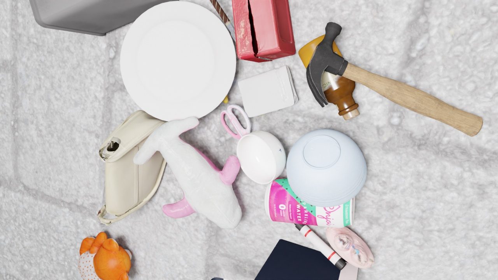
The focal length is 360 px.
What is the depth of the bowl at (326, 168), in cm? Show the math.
Edge pixels: (286, 168), (366, 168)
Actual span parallel to the image plane ≈ 14.6 cm
Span in pixels = 366 - 286 = 80 px
Depth = focal length * actual span / span in pixels = 360 * 14.6 / 80 = 65.7 cm
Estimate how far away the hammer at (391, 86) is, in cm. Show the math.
Edge pixels: (325, 29), (480, 130)
Actual span parallel to the image plane ≈ 31.3 cm
Span in pixels = sqrt((480 - 325)^2 + (130 - 29)^2) = 185 px
Depth = focal length * actual span / span in pixels = 360 * 31.3 / 185 = 60.9 cm
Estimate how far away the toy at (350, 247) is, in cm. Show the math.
Edge pixels: (327, 227), (370, 266)
Actual span parallel to the image plane ≈ 11.2 cm
Span in pixels = sqrt((370 - 327)^2 + (266 - 227)^2) = 58 px
Depth = focal length * actual span / span in pixels = 360 * 11.2 / 58 = 69.5 cm
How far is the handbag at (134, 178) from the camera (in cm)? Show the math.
Edge pixels: (132, 113), (131, 213)
Actual span parallel to the image plane ≈ 22.6 cm
Span in pixels = sqrt((132 - 131)^2 + (213 - 113)^2) = 100 px
Depth = focal length * actual span / span in pixels = 360 * 22.6 / 100 = 81.4 cm
